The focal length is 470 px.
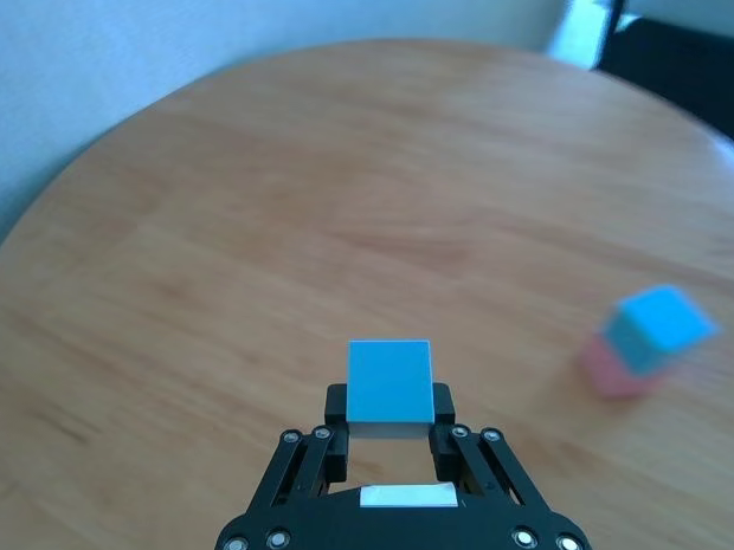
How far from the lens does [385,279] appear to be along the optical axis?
31.7 cm

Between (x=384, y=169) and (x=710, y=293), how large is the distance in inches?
9.63

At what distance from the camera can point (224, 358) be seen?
0.29 m

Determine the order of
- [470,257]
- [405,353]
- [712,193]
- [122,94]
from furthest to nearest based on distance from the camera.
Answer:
[122,94] > [712,193] > [470,257] > [405,353]

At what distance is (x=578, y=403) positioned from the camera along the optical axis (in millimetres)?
260

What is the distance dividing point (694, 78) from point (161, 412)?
1180mm

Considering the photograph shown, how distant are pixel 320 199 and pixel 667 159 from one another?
0.28 m

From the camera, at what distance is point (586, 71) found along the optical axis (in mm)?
457

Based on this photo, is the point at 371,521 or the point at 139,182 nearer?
the point at 371,521

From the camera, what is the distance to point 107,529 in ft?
0.75

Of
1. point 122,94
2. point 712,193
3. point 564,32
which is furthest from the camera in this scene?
point 564,32

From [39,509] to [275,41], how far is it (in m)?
0.50

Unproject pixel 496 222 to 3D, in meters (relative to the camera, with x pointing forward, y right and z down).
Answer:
(0.344, 0.096, -0.038)

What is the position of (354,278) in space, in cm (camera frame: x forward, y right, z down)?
(31.9, -0.9, 0.3)

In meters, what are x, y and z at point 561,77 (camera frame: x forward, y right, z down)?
(0.452, 0.189, -0.192)

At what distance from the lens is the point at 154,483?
243 mm

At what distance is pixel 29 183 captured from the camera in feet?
1.34

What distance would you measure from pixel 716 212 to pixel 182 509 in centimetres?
40.2

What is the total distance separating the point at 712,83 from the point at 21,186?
47.37 inches

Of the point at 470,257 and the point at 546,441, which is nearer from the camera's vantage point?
the point at 546,441

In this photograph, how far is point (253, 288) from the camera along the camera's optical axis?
0.32m

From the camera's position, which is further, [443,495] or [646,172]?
[646,172]

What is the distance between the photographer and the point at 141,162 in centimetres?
40.4
